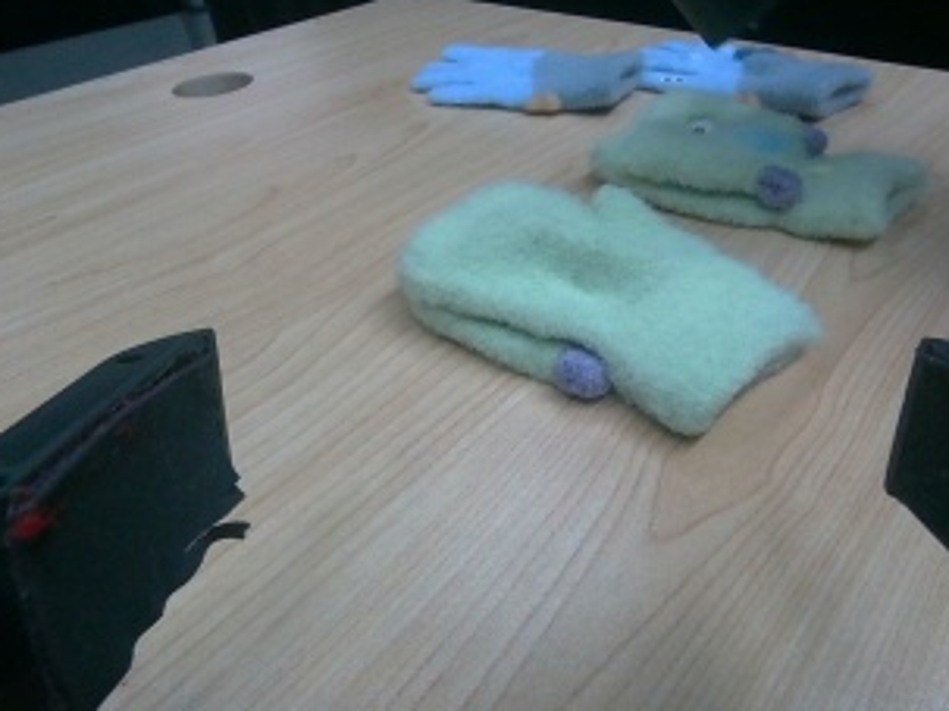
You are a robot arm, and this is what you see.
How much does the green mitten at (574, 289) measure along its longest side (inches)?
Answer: About 4.1 in.
